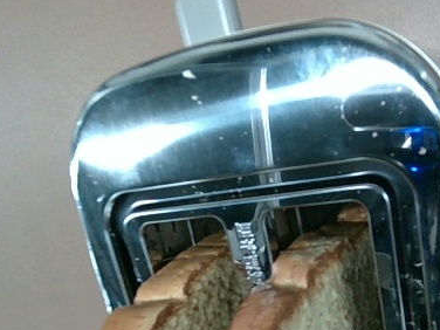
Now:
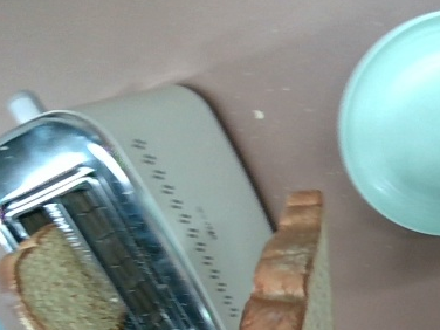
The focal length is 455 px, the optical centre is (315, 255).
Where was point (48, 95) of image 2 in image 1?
[175, 27]
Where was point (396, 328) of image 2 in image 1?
out of view
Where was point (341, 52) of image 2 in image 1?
out of view
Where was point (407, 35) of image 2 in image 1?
out of view
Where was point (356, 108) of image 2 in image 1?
out of view
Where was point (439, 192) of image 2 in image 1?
out of view
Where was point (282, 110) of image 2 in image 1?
out of view
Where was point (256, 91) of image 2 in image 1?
out of view
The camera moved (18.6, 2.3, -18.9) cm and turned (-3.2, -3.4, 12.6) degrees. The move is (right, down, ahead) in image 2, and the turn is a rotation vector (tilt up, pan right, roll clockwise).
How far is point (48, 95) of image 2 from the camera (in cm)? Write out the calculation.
Match in image 1: (175, 27)
Lens distortion: small
Corrected for the turn = (175, 27) rotated by (3.2, 3.4, -12.6) degrees = (151, 33)
Disparity in x = 151 - 48 = 103 px
Pixels from centre = 151 - 315 = -164 px
Depth = (focal length * move right - pixels from centre * move ahead) / disparity = (455 * 18.6 - (-164) * (-18.9)) / 103 = (8463 - 3099.6) / 103 = 5363.4 / 103 = 52.1 cm
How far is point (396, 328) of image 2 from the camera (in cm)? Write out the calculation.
Match in image 1: out of view, so can't triangulate
Depth: about 53.9 cm
